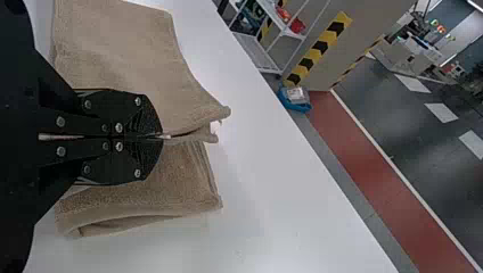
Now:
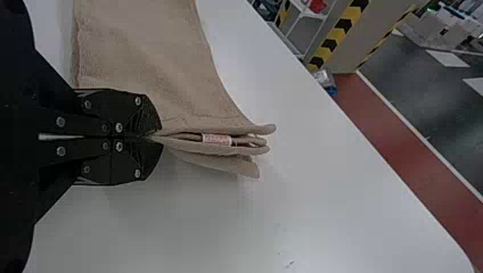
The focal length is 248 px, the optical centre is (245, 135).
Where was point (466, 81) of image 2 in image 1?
[427, 105]
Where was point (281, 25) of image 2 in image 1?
[263, 40]
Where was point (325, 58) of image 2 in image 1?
[301, 76]
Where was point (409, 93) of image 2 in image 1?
[377, 114]
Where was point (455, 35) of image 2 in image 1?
[419, 63]
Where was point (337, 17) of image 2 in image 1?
[315, 39]
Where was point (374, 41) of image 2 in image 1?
[347, 64]
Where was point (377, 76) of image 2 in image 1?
[349, 96]
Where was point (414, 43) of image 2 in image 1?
[384, 67]
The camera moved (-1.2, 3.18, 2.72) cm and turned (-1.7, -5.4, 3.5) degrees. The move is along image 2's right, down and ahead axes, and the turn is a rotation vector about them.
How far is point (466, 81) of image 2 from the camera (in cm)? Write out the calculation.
Same point in image 1: (427, 105)
Lens distortion: small
Corrected for the turn = (427, 105) rotated by (1.7, 5.4, -3.5) degrees = (464, 82)
Shift in x = 464 - 466 = -2 px, too small to triangulate
Estimated depth ≈ 505.4 cm
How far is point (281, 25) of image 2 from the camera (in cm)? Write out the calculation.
Same point in image 1: (263, 40)
Lens distortion: small
Corrected for the turn = (263, 40) rotated by (1.7, 5.4, -3.5) degrees = (281, 29)
Shift in y = 29 - 25 = 4 px, too small to triangulate
Estimated depth ≈ 254.3 cm
